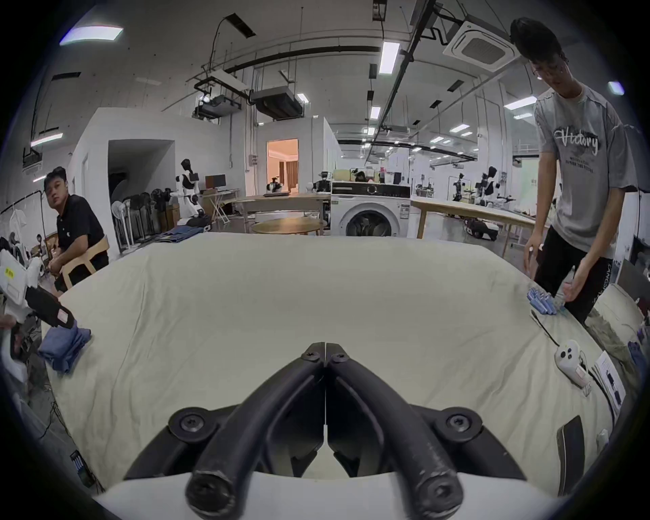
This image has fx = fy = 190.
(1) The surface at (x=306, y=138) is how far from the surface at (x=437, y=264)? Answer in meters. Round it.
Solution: 6.3
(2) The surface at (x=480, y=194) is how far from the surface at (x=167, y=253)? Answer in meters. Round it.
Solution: 5.6
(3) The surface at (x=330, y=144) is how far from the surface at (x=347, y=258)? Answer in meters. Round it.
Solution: 7.1
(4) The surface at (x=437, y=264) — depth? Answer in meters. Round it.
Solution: 0.6
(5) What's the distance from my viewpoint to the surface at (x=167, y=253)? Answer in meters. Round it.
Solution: 0.7
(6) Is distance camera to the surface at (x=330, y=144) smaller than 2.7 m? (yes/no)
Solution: no
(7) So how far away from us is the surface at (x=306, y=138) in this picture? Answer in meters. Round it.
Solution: 5.4
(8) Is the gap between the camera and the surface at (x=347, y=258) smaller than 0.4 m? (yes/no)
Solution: no
